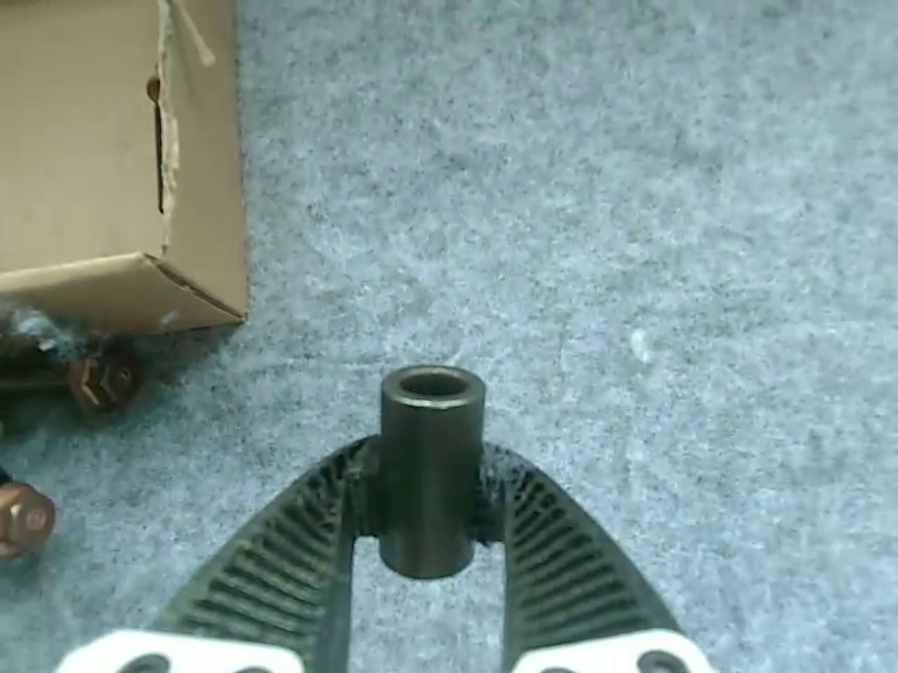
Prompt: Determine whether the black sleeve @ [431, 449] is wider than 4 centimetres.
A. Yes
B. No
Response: B.

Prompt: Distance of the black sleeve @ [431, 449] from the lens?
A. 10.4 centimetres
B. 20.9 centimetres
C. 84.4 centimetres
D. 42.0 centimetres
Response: A.

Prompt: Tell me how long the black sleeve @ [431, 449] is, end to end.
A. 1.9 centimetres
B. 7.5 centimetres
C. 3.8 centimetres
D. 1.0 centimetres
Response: C.

